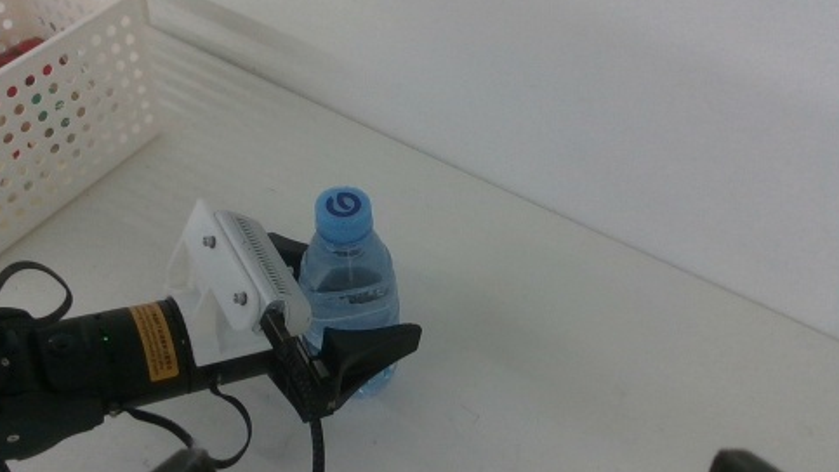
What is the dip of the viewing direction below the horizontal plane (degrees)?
Around 47 degrees
